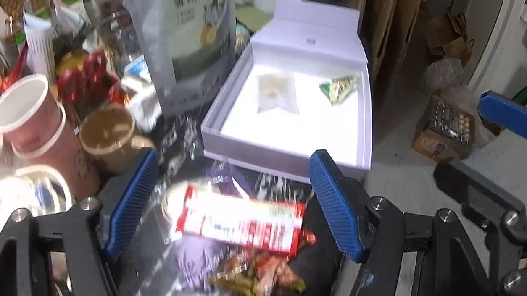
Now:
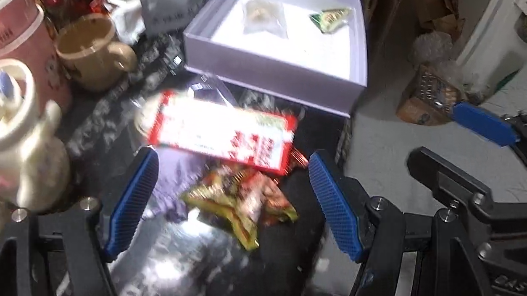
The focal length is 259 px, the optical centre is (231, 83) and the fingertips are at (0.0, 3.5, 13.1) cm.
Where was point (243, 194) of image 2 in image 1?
[258, 275]
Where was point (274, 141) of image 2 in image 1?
[285, 227]
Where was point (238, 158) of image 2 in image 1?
[253, 244]
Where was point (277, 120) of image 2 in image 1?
[288, 209]
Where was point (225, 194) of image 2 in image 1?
[243, 276]
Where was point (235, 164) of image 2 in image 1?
[251, 249]
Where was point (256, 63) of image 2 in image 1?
[269, 154]
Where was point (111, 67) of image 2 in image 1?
[134, 156]
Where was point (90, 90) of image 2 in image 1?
[116, 174]
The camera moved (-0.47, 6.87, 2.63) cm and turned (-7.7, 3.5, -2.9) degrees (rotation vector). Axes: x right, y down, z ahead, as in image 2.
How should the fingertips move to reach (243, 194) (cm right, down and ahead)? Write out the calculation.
Match in image 1: (258, 275)
Lens distortion: too large to triangulate
Depth ≈ 19.2 cm
Right of the camera ≈ 0.9 cm
Down from the camera ≈ 8.8 cm
Offset = (right, down, depth) − fingertips = (0.9, 8.8, 19.2) − (0.0, 3.5, 13.1) = (0.9, 5.3, 6.1) cm
Would closing now pinch that exact spot? no
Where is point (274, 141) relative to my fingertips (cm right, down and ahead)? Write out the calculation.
Match in image 1: (285, 227)
Lens distortion: too large to triangulate
Depth ≈ 23.7 cm
Right of the camera ≈ 4.1 cm
Down from the camera ≈ 5.5 cm
Offset = (right, down, depth) − fingertips = (4.1, 5.5, 23.7) − (0.0, 3.5, 13.1) = (4.1, 2.0, 10.6) cm
Would closing now pinch that exact spot? no
